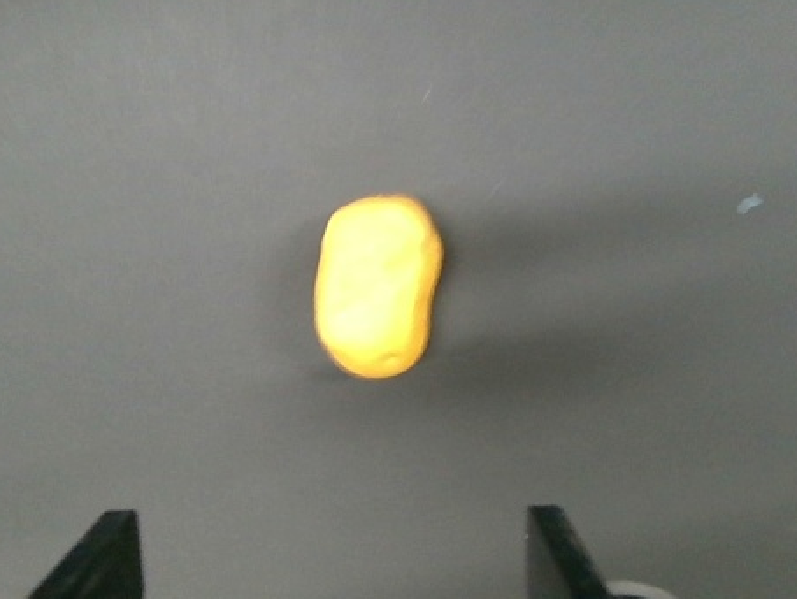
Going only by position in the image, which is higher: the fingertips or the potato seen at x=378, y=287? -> the potato seen at x=378, y=287
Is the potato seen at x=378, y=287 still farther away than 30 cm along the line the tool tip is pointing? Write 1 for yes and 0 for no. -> 0
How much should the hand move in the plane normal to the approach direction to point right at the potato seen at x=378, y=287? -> right: 0.9 cm, up: 5.3 cm
